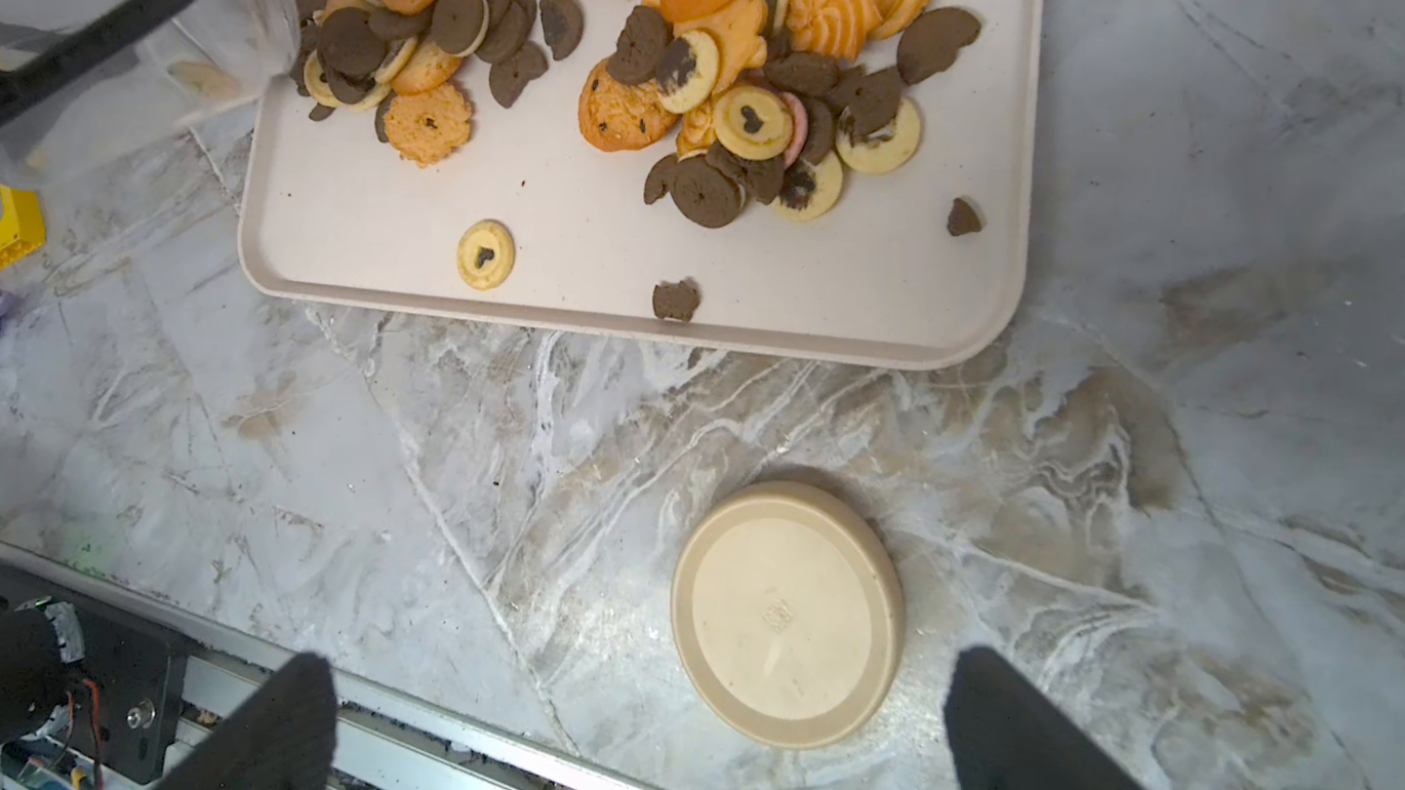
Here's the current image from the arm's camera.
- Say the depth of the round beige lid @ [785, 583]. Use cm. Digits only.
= 24.6
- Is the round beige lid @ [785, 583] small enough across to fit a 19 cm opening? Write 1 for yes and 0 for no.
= 1
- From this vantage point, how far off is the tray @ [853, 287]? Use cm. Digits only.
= 26.3
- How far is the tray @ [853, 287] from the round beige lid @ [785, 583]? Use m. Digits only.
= 0.104
